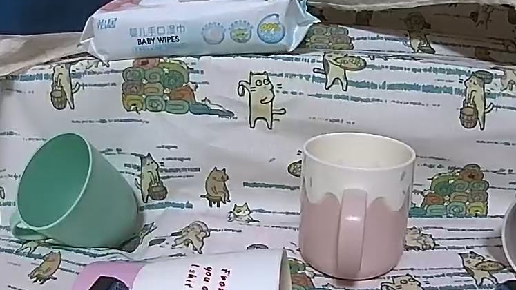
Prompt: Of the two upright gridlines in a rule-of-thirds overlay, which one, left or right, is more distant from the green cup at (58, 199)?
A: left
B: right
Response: B

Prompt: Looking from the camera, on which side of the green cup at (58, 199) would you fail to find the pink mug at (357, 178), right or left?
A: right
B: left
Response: B

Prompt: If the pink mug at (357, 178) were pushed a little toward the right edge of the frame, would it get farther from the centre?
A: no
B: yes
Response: B

